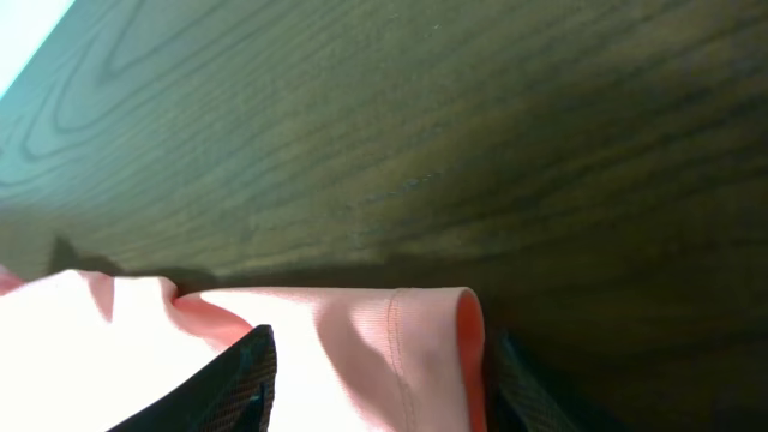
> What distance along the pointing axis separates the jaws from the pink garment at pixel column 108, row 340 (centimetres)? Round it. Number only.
7
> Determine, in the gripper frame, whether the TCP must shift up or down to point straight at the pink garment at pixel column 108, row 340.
down
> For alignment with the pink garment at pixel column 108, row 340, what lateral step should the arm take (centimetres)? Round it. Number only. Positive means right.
-13
